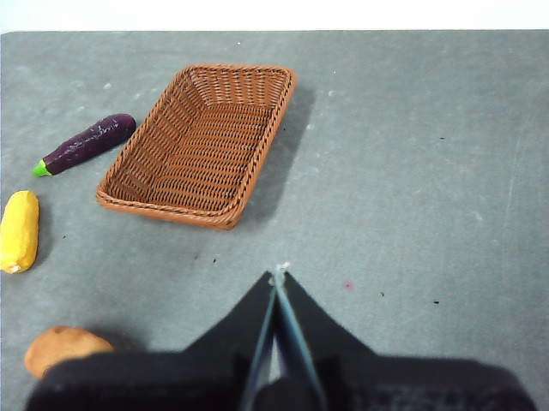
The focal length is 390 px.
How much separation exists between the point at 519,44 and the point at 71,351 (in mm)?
758

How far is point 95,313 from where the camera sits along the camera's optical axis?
0.437m

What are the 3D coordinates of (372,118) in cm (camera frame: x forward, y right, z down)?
(57.2, 13.5, -12.7)

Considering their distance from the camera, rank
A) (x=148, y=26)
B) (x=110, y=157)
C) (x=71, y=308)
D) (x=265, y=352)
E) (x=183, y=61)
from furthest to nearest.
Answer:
(x=148, y=26), (x=183, y=61), (x=110, y=157), (x=71, y=308), (x=265, y=352)

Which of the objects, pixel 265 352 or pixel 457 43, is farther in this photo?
pixel 457 43

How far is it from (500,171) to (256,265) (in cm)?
32.4

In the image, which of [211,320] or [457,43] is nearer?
[211,320]

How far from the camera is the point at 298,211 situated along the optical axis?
1.595ft

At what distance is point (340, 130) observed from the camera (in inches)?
22.26

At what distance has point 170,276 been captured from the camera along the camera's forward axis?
45.4 centimetres

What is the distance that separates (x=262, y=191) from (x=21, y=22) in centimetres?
80.3

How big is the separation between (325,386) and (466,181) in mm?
476

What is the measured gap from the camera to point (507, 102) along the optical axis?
555 mm

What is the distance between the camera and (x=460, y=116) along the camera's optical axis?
551 mm

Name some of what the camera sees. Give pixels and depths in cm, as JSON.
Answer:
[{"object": "basket", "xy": [201, 141], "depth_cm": 57.3}, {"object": "eggplant", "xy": [86, 143], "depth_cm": 58.1}]

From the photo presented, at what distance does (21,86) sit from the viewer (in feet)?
2.485

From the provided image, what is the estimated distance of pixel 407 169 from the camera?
505 mm

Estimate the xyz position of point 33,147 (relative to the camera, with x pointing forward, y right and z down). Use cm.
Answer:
(63.6, -40.5, -9.3)
